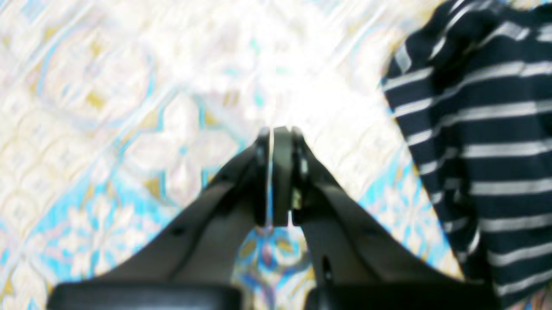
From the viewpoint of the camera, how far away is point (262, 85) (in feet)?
0.639

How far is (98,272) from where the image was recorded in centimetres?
17.4

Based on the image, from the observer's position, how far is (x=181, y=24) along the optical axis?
0.190 m

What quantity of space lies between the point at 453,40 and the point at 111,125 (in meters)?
0.293

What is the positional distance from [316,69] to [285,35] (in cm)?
3.9

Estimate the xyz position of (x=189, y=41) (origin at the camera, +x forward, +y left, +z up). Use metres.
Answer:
(0.190, 0.074, 0.094)

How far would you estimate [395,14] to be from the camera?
0.210 m

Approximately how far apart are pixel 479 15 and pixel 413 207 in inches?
6.95

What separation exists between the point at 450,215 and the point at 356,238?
0.634 feet

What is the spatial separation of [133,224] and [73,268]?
5.3cm

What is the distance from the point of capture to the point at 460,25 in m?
0.202

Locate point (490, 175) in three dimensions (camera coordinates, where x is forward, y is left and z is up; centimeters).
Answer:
(19.4, -17.6, -1.5)

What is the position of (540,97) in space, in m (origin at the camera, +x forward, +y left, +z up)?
(0.210, -0.239, 0.056)

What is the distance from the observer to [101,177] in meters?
0.178

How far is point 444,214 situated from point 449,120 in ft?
0.271

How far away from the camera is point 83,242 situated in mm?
174

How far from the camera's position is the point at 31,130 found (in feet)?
0.572

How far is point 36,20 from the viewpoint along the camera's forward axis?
0.181m
